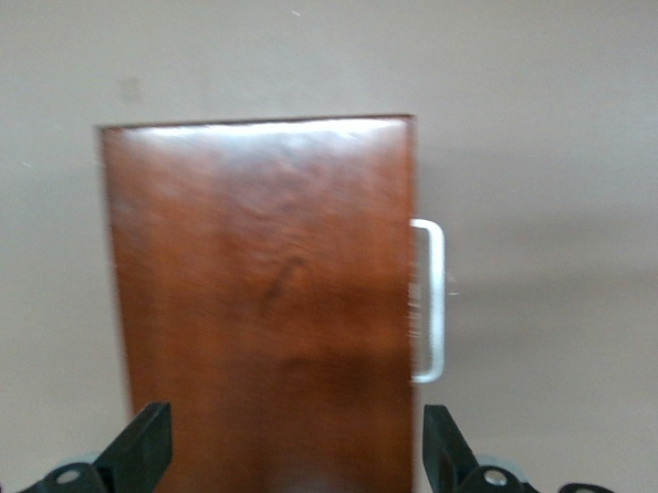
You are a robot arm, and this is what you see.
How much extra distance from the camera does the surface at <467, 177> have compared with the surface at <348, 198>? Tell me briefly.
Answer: Around 20.7cm, I think.
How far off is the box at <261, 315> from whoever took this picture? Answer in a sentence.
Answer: It's roughly 36.5cm from the lens.
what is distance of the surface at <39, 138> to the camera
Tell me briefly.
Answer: Approximately 54.2cm.
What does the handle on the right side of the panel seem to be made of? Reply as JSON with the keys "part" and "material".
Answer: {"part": "handle", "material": "metal"}
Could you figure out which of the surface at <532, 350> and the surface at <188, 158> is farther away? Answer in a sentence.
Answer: The surface at <532, 350> is the farther one.
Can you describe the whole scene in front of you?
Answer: I see a shiny brown panel with a wood-like look and a pale, silvery handle on its right side, set against a plain greyish-beige background. The tips of my two black gripper fingers show at the bottom left and bottom right, and the picture is a little blurry.
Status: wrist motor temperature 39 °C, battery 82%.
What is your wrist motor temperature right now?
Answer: My wrist motor temperature is 39 °C.
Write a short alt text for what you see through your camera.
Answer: A glossy reddish-brown panel with a silvery handle stands against a plain pale surface, with dark gripper fingers at the bottom of the view.
